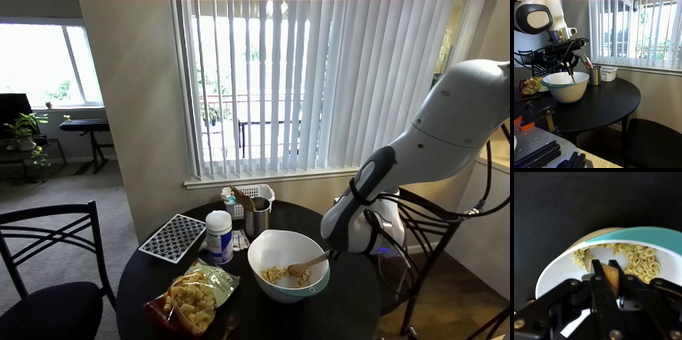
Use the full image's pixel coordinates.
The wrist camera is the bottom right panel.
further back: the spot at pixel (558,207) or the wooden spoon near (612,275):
spot at pixel (558,207)
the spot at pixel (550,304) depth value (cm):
9.5
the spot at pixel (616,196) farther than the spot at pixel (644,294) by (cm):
22.9
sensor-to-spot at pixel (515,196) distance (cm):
35.1
